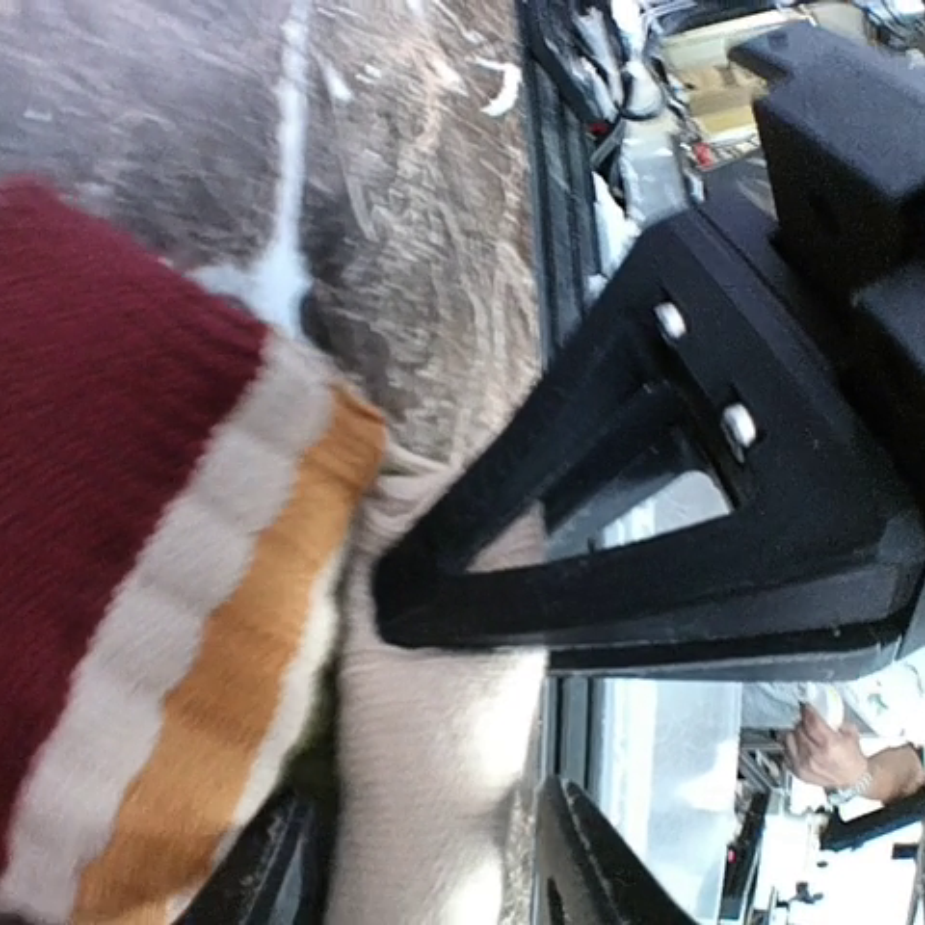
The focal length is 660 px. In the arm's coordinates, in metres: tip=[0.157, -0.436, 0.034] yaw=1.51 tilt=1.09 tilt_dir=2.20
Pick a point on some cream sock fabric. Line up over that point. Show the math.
Cream sock fabric: at (434, 723)
Spot straight below the gripper: (425, 809)
Error right in the picture ≈ 0.000 m
Error up in the picture ≈ 0.014 m
Picture right, in the arm's axes = (cos(yaw), sin(yaw)) = (cos(1.51), sin(1.51)) = (0.061, 0.998)
Picture up, in the arm's axes = (-sin(yaw), cos(yaw)) = (-0.998, 0.061)
Move = error right × picture right + error up × picture up = 0.000 × (0.061, 0.998) + 0.014 × (-0.998, 0.061) = (-0.014, 0.001) m
Goal = tip + move = (0.157, -0.436) + (-0.014, 0.001) = (0.143, -0.435) m
Distance to move = √((-0.014)² + 0.001²) = 0.014 m
Lined up before the move (within 0.02 m)? 0.014 < 0.02, so yes
